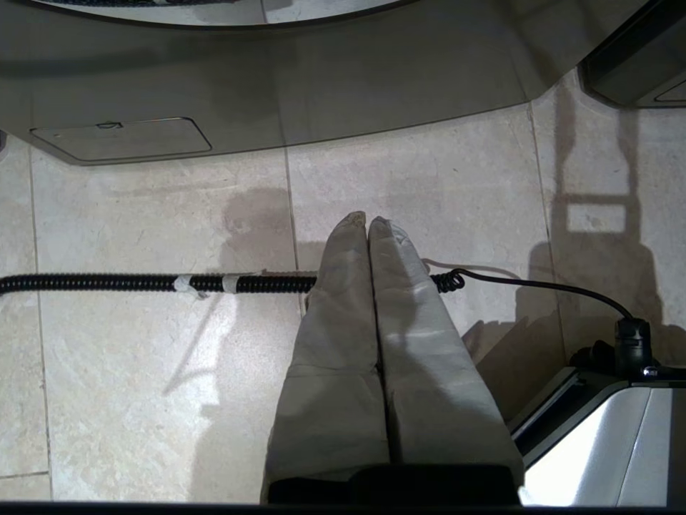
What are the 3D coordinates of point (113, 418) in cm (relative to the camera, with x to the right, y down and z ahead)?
(-28.9, 20.3, 57.6)

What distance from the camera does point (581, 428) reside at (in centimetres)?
35.6

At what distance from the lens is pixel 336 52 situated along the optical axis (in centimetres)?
37.8

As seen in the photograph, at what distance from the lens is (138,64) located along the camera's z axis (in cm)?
34.7

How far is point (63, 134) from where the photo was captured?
1.523 ft

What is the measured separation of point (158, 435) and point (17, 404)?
0.184m

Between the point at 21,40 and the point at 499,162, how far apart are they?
53.0cm

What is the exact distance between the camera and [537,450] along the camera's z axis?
36.1 cm

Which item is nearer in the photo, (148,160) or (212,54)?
(212,54)

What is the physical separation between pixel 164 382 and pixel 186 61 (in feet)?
1.305

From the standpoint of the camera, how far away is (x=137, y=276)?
0.577m

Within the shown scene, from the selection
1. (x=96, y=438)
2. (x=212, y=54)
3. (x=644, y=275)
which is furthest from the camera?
(x=644, y=275)

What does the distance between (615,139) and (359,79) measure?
40.2 cm

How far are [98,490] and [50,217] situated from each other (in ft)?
1.150

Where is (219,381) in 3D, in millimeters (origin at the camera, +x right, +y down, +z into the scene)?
(-157, 157, 588)

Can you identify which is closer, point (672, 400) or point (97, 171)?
point (672, 400)

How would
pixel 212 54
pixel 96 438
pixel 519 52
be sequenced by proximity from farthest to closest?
pixel 96 438 → pixel 519 52 → pixel 212 54

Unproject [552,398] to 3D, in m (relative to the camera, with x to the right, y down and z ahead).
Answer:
(0.171, 0.115, 0.388)

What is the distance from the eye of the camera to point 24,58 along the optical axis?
1.062 ft

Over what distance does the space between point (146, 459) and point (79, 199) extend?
34.0 cm

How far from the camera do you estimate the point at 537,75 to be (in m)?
0.524

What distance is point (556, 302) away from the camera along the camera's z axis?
617 mm

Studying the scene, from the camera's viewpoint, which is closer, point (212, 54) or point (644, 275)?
point (212, 54)
